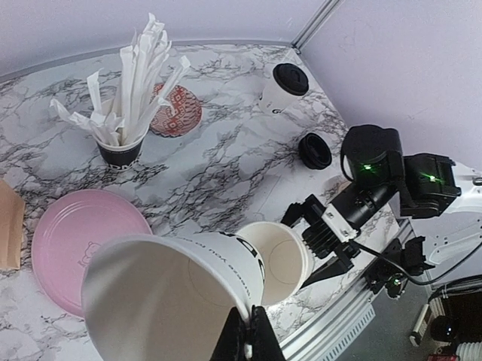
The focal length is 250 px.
How wide is the takeout coffee at (282, 89), for grasping purposes in centimeters?
Roughly 8.1 cm.

quick check: the takeout coffee at (282, 89) or the loose black lid at (315, 150) closer to cam?
The takeout coffee.

What's the camera's distance to the lidless white cup at (162, 289) in centimeters?
Roughly 14.8 cm.

